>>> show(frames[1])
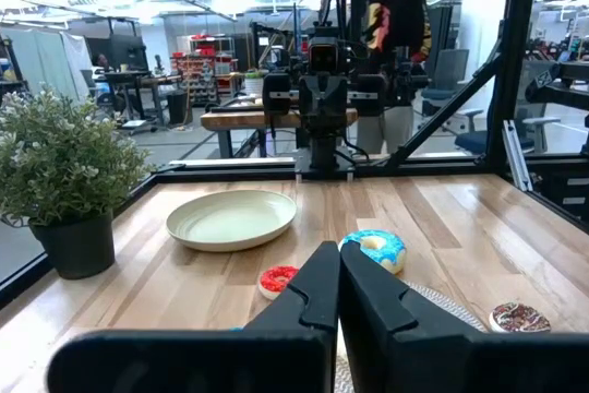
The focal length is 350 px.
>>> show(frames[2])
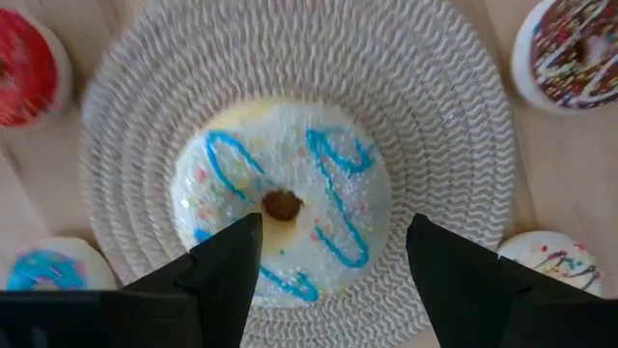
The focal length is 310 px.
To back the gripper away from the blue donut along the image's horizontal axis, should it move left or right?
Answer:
Right
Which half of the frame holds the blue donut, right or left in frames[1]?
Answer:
Right
